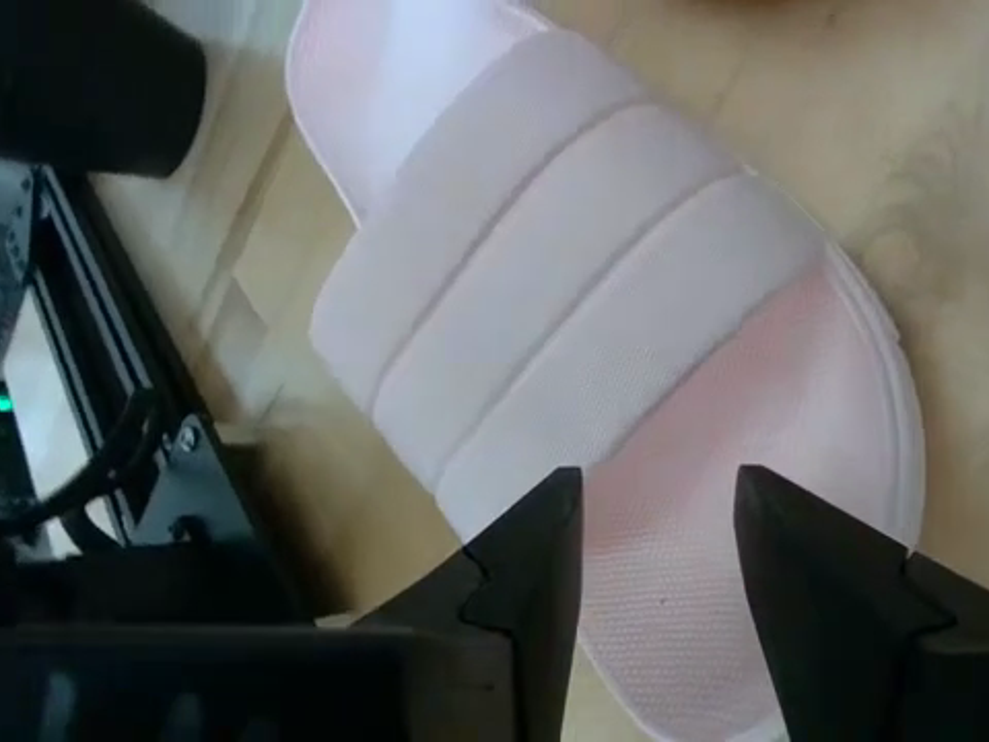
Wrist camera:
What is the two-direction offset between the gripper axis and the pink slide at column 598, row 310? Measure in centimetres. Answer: It's 0.7 cm left and 2.3 cm up.
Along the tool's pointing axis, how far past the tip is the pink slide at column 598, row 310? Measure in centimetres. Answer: Around 3.2 cm forward.
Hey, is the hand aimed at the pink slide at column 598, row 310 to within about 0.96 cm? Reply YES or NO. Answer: NO
